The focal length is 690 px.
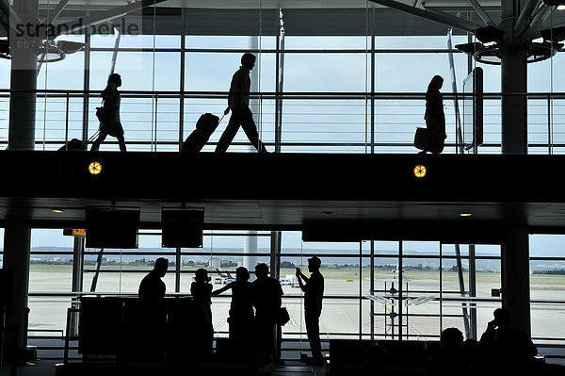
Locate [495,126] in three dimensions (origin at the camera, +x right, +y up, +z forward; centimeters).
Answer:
(605, 173, 1955)

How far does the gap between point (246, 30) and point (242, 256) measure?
279 inches

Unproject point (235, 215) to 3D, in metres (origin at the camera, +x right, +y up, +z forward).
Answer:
(-0.94, -0.55, 13.86)

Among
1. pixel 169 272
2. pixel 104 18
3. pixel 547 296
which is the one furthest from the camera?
pixel 547 296

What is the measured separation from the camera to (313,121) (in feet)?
64.5

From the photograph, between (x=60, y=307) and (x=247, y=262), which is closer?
(x=247, y=262)

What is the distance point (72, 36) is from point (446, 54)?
37.1ft

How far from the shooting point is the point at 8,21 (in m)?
13.9

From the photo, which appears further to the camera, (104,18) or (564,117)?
(564,117)

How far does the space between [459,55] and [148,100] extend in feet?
29.9

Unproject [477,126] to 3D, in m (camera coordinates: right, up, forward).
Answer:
(3.35, 1.05, 11.81)

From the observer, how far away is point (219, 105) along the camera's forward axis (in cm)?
1992

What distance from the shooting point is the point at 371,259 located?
18031 mm

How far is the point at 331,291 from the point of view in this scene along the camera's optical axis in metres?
18.0

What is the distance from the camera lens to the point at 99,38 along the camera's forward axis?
2055cm

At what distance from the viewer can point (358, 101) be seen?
20281 millimetres

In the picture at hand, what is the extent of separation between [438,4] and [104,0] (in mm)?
9866

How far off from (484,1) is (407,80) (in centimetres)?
311

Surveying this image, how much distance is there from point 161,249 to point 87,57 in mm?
6141

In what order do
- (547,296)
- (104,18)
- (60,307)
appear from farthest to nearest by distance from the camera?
1. (547,296)
2. (60,307)
3. (104,18)

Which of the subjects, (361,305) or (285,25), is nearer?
(361,305)

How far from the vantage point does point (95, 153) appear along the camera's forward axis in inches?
412

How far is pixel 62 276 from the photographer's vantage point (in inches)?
1725
